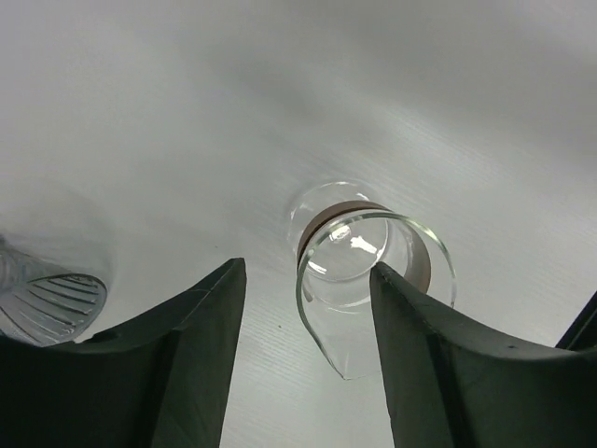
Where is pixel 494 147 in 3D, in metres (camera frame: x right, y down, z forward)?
(0.150, -0.061, 0.283)

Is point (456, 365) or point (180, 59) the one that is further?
point (180, 59)

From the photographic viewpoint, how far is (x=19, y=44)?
258mm

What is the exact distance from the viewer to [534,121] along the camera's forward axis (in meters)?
0.28

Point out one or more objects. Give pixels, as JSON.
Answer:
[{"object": "glass carafe", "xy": [359, 246]}]

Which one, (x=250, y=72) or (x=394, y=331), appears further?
(x=250, y=72)

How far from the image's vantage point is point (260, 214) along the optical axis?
0.940 feet

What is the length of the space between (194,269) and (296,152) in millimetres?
123

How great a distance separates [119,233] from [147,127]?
3.38 inches

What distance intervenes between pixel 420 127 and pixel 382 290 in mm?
193

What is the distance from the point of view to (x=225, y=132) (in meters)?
0.27

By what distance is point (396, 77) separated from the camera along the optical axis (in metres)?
0.27

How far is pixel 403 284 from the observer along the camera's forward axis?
0.12 metres

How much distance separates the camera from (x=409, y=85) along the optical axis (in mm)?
273

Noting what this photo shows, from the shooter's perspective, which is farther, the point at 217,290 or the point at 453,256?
the point at 453,256

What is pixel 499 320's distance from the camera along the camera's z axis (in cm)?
31.1

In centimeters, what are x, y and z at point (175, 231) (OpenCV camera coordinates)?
(-10.0, 0.5, 28.7)

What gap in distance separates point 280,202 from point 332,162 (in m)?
0.05
